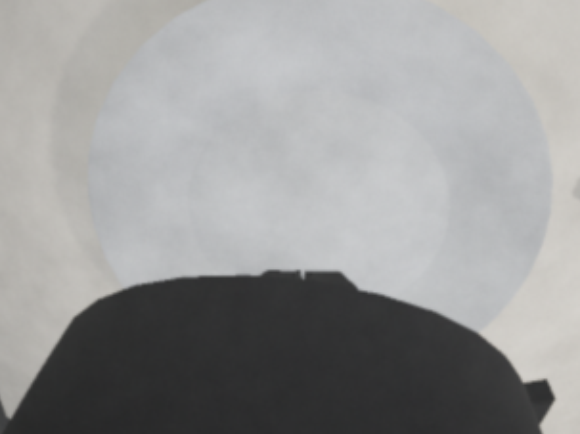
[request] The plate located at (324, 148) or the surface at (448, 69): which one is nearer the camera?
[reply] The surface at (448, 69).
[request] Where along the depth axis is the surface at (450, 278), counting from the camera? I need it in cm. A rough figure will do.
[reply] The depth is 25 cm.
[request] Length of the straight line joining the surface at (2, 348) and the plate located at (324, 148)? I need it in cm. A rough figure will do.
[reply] Best guess: 43 cm.
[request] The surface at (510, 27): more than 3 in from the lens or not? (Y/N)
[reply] Y.
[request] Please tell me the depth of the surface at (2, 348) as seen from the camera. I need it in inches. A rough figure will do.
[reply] I'd say 15 in.
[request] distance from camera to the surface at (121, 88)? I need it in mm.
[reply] It's 186 mm away.
